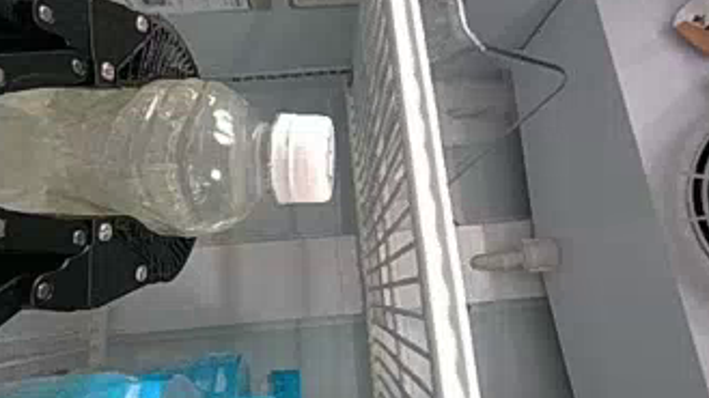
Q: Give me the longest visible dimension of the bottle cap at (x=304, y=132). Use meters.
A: Around 0.027 m long.
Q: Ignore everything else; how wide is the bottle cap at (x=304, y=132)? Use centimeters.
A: Something like 1.8 cm.
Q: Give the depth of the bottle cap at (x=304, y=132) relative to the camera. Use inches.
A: I'd estimate 5.6 in.
